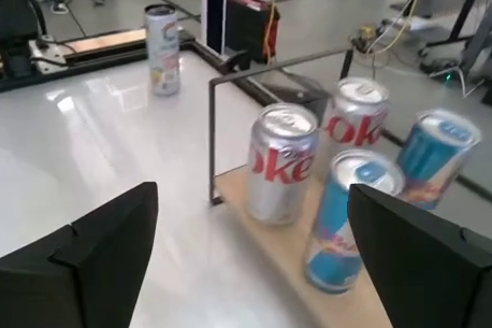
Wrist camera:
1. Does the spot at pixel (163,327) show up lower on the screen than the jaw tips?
yes
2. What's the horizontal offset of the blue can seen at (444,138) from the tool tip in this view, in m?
right: 0.184 m
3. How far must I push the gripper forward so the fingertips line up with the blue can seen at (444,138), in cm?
18.8 cm
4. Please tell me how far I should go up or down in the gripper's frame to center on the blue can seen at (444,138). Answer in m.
down: 0.051 m
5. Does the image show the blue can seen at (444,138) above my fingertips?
yes
